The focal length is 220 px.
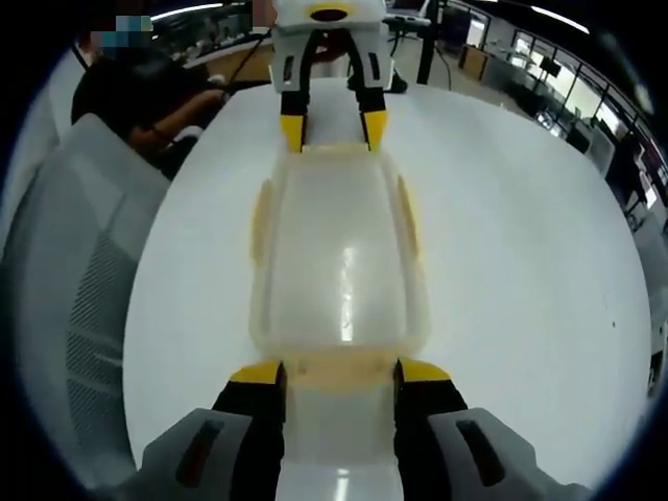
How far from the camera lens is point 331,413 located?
0.358 feet

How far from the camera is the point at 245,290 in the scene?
0.14m

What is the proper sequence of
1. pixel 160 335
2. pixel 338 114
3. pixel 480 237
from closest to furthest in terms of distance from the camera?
1. pixel 160 335
2. pixel 480 237
3. pixel 338 114

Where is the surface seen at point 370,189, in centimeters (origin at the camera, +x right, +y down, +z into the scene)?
(2.9, -5.9, 18.5)

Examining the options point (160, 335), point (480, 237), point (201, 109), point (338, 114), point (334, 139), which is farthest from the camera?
point (201, 109)

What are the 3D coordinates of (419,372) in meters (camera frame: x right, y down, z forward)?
(0.038, 0.053, 0.086)

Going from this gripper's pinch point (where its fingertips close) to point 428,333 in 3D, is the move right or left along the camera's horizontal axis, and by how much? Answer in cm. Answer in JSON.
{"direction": "right", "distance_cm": 4.9}

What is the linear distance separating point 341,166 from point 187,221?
0.16m

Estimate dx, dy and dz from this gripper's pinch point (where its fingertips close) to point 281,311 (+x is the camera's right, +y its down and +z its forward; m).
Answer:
(-0.046, -0.021, 0.005)

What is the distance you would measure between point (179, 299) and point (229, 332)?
0.184 ft

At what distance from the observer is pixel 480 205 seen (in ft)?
0.59

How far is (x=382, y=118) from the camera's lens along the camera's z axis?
16.8 cm

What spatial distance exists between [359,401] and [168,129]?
2.420 feet

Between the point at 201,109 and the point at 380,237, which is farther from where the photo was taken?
the point at 201,109

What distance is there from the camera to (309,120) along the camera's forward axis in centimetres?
24.0

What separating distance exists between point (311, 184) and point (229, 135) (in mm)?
164

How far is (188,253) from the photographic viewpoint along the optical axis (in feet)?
0.52

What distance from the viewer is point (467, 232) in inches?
6.49

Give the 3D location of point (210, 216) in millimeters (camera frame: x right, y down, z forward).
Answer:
(-115, -36, 175)

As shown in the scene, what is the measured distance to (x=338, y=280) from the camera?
0.14 metres

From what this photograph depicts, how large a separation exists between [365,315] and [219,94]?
0.76 m

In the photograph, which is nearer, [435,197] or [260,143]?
[435,197]

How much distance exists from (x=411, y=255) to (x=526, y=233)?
14.5 centimetres

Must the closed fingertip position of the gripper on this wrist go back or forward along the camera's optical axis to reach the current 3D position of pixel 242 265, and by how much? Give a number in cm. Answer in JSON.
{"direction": "forward", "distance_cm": 2.6}

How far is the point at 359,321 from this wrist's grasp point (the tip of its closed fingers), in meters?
0.02

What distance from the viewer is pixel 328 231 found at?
164mm
